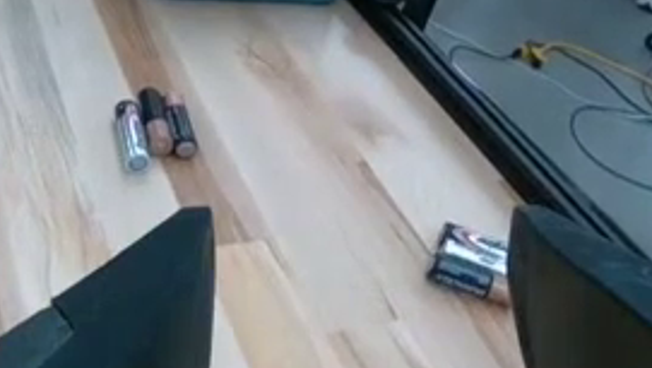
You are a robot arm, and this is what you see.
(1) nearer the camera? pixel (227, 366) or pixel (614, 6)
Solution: pixel (227, 366)
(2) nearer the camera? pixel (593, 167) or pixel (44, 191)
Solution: pixel (44, 191)
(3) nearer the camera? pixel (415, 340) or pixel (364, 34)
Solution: pixel (415, 340)
